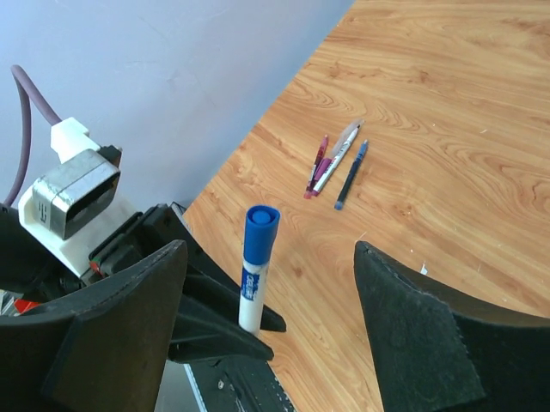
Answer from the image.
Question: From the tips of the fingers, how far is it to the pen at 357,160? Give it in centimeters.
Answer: 38.8

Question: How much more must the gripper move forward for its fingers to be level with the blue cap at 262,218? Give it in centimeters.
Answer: 1.8

